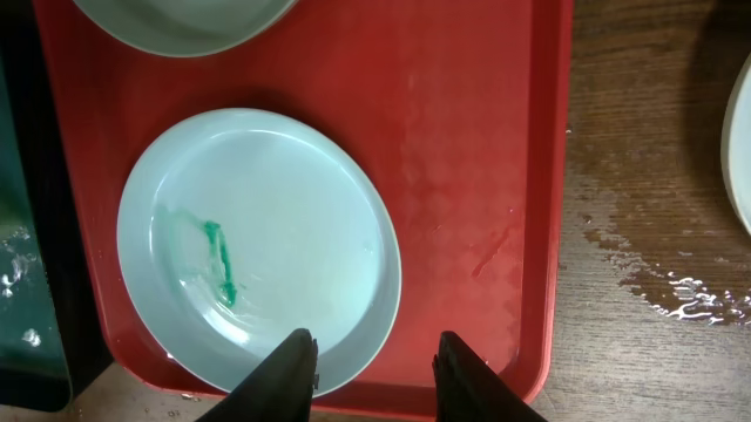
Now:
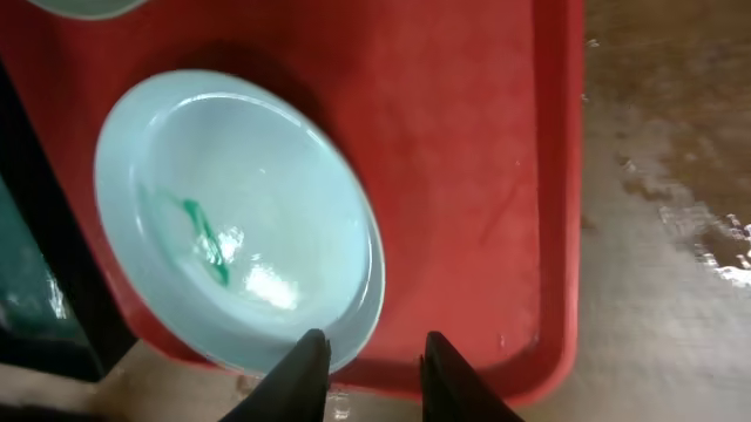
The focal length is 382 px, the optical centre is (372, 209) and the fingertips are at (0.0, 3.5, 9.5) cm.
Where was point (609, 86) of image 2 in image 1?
[577, 162]
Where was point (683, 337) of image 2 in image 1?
[626, 361]
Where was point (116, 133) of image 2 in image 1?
[155, 156]
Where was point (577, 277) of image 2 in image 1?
[553, 305]
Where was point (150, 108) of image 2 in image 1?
[196, 137]
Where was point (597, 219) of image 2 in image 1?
[566, 260]
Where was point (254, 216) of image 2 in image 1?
[270, 242]
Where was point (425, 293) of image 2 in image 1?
[424, 319]
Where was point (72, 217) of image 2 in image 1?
[77, 232]
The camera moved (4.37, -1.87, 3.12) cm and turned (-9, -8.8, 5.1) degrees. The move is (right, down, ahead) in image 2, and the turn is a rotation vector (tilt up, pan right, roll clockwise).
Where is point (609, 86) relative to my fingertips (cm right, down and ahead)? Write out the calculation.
Match in image 1: (577, 162)
Lens distortion: small
Corrected for the turn = (577, 162) rotated by (9, 8.8, -5.1) degrees = (662, 67)
Shift in x = 662 − 609 = 53 px
Pixels from centre = 662 − 372 = 290 px
Depth = (focal length × move right − pixels from centre × move ahead) ÷ shift = (382 × 4.37 − 290 × 3.12) ÷ 53 = (1669.34 − 904.8) ÷ 53 = 764.54 ÷ 53 = 14.4 cm
Right of the camera ≈ 9.1 cm
Down from the camera ≈ -4.7 cm
From the fingertips = (right, down, depth) − fingertips = (9.1, -4.7, 14.4) − (0.0, 3.5, 9.5) = (9.1, -8.2, 4.9) cm
Would the fingertips close on that exact spot? no
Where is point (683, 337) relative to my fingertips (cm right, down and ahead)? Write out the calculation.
Match in image 1: (626, 361)
Lens distortion: small
Corrected for the turn = (626, 361) rotated by (9, 8.8, -5.1) degrees = (717, 282)
Shift in y = 282 − 337 = -55 px
Pixels from centre = 282 − 209 = 73 px
Depth = (focal length × move down − pixels from centre × move ahead) ÷ shift = (382 × (-1.87) − 73 × 3.12) ÷ (-55) = (-714.34 − 227.76) ÷ (-55) = -942.1 ÷ (-55) = 17.1 cm
Right of the camera ≈ 14.1 cm
Down from the camera ≈ 5.8 cm
From the fingertips = (right, down, depth) − fingertips = (14.1, 5.8, 17.1) − (0.0, 3.5, 9.5) = (14.1, 2.3, 7.6) cm
Would the fingertips close on that exact spot? no
